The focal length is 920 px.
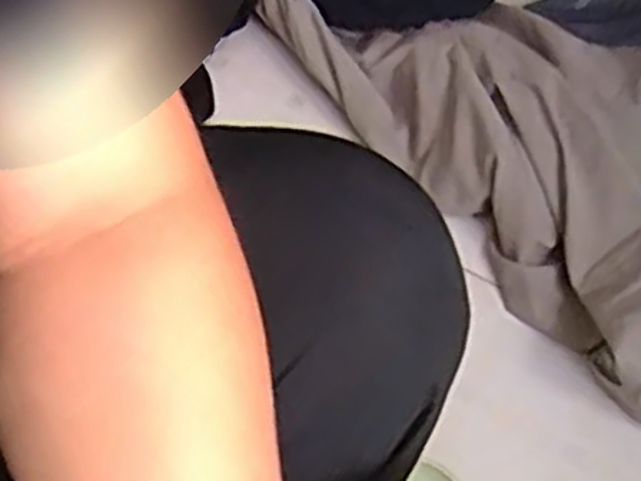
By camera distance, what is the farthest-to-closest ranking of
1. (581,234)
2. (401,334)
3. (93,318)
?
1. (581,234)
2. (401,334)
3. (93,318)

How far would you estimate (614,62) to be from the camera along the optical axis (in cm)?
91.8

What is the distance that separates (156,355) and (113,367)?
0.045ft

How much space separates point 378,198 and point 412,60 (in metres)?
0.590

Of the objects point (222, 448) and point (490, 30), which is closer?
point (222, 448)

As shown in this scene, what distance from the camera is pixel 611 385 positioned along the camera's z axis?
826 mm

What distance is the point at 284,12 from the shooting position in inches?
39.66

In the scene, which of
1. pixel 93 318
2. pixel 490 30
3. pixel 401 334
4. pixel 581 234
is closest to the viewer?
pixel 93 318

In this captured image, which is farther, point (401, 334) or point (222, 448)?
point (401, 334)

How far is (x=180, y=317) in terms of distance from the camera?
29.4 centimetres

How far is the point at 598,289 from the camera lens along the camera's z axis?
0.853 m

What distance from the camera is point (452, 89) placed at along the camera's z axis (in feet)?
2.966

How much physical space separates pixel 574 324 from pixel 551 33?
1.030 ft

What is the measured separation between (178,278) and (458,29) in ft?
2.435

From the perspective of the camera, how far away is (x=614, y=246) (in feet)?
2.840

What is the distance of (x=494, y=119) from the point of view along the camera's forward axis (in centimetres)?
88.5

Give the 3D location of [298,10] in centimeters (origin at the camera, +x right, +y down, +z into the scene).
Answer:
(-2.4, -25.1, 99.9)

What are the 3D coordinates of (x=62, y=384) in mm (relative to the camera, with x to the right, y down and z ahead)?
(-80, 45, 287)

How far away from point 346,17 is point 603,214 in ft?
1.134

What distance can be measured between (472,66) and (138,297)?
2.240 ft

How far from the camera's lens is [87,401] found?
28.2 cm

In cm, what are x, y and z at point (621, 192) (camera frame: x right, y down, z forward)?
(28.0, -4.5, 86.5)
